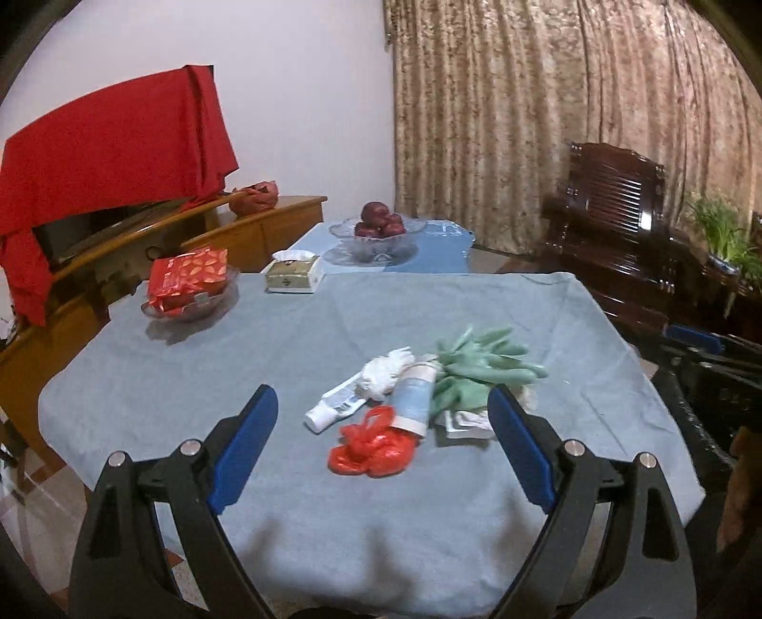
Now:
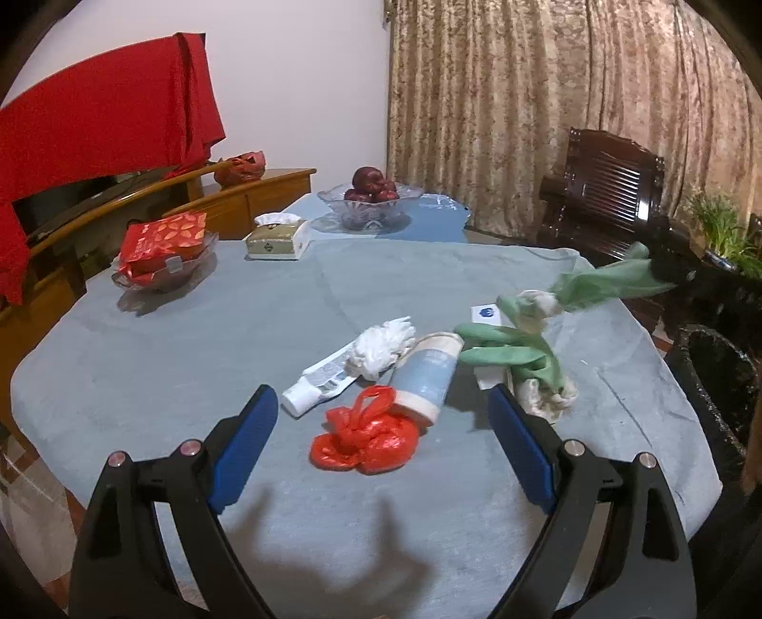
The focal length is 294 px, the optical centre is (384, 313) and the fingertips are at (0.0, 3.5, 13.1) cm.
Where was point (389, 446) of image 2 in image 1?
[391, 455]
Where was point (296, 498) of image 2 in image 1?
[316, 497]
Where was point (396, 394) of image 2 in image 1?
[395, 412]
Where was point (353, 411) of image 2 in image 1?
[362, 427]
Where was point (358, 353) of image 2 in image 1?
[364, 378]
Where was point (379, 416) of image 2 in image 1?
[382, 431]
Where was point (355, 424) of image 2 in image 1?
[363, 438]
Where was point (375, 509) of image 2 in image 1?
[380, 506]
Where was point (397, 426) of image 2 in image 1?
[397, 439]
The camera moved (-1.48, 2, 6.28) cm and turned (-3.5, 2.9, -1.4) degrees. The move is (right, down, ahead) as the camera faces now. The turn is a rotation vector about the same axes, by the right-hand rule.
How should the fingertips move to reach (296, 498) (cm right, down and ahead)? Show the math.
Match in image 1: (316, 497)
Lens distortion: too large to triangulate
Depth by eye ≈ 19.9 cm
Right of the camera ≈ -7.2 cm
Down from the camera ≈ 15.2 cm
From the fingertips = (right, down, depth) - fingertips = (-7.2, 15.2, 19.9) - (0.0, 3.5, 13.1) = (-7.2, 11.7, 6.8) cm
Would closing now pinch that exact spot? no
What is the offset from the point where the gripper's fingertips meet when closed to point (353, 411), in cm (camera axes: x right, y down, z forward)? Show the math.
Match in image 1: (362, 427)
Lens distortion: small
Corrected for the turn = (362, 427) rotated by (3.5, -2.9, 1.4) degrees = (345, 407)
Disparity in x = 345 - 353 = -8 px, too small to triangulate
Depth by eye ≈ 22.7 cm
Right of the camera ≈ -2.5 cm
Down from the camera ≈ 7.9 cm
From the fingertips = (right, down, depth) - fingertips = (-2.5, 7.9, 22.7) - (0.0, 3.5, 13.1) = (-2.5, 4.4, 9.6) cm
Would closing now pinch that exact spot? no
